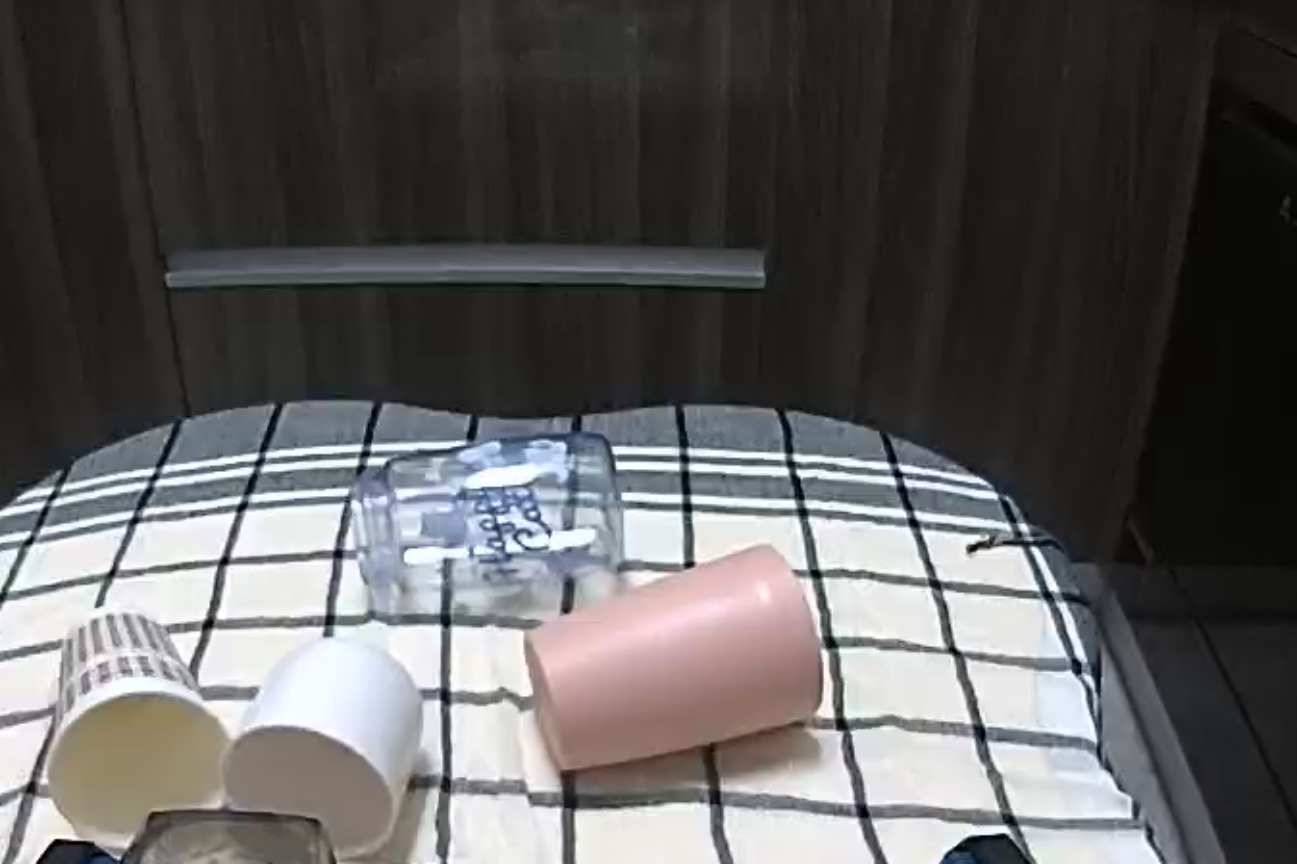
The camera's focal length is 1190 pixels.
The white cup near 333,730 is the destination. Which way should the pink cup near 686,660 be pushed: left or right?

left

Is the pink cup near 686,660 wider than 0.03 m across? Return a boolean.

true

